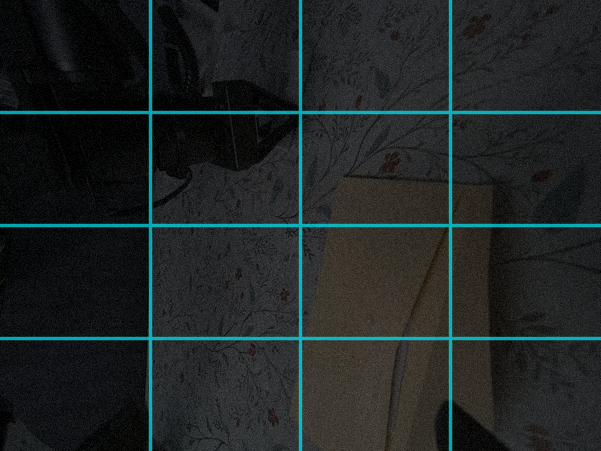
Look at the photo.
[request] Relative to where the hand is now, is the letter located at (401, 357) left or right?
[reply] right
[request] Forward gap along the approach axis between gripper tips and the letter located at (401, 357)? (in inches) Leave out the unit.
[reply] 3
